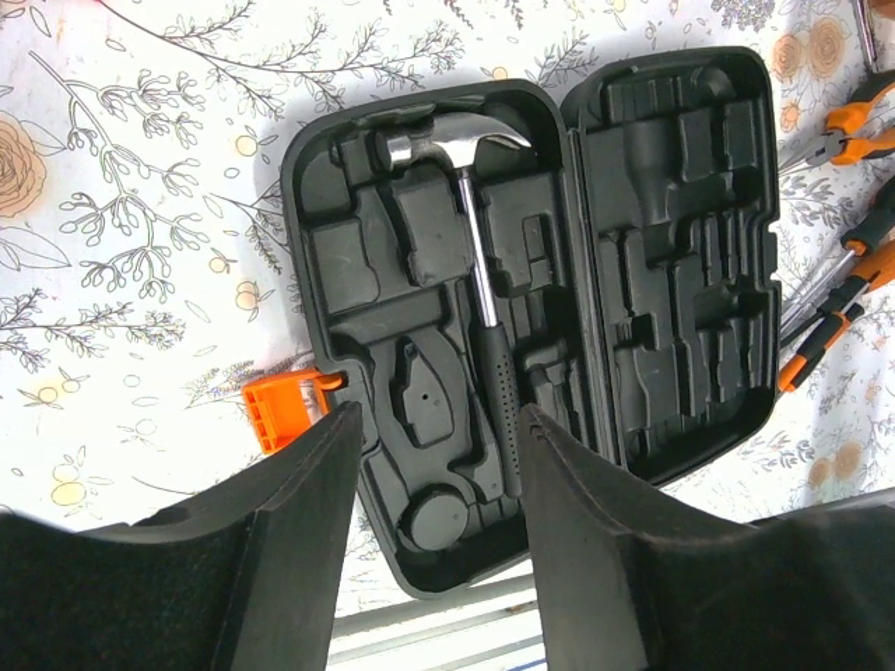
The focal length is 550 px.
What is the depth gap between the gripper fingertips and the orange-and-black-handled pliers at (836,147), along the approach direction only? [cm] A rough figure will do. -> Roughly 27 cm
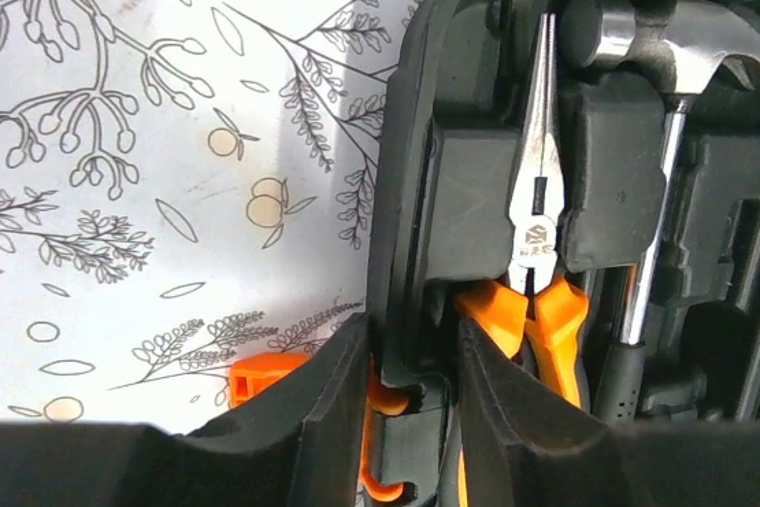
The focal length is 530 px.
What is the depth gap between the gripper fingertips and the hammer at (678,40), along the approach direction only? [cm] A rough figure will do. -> Roughly 5 cm
